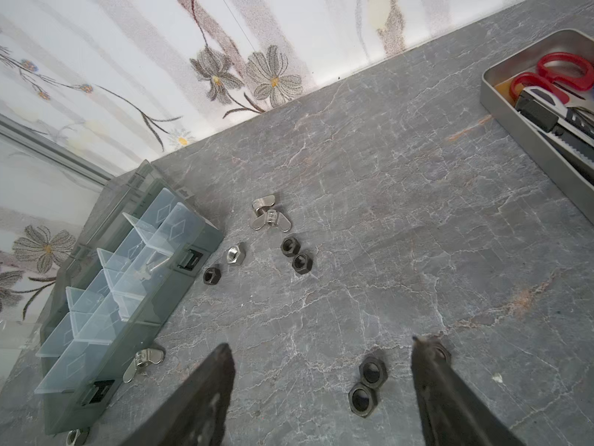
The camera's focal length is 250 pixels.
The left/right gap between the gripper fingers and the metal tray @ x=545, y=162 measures 19.9 cm right.
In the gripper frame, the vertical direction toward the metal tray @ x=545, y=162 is up.
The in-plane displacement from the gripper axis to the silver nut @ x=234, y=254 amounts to 11.7 cm left and 11.6 cm down.
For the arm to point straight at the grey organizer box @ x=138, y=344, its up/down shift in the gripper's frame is 21.2 cm down.
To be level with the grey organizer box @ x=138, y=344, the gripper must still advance 17.0 cm.
